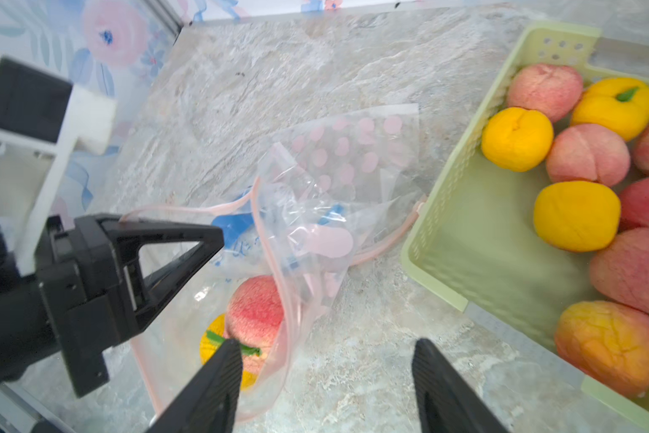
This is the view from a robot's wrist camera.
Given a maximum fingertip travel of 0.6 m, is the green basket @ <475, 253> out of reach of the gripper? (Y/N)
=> N
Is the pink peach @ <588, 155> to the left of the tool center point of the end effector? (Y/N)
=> N
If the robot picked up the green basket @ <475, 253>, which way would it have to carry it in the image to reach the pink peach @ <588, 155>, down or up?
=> Up
